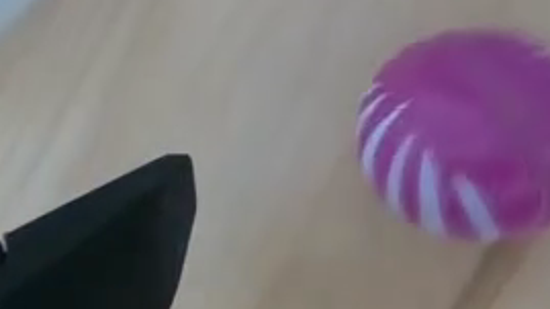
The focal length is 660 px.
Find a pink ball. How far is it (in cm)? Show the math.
Pixel: (475, 109)
Endpoints: (476, 31), (476, 238)
Size in the image = 238 - 31 = 207 px
True size ≈ 4.7 cm
Depth = focal length · true size / size in the image = 660 · 4.7 / 207 = 15.0 cm
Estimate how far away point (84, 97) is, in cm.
18.7
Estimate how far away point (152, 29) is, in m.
0.190
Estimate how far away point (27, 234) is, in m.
0.076
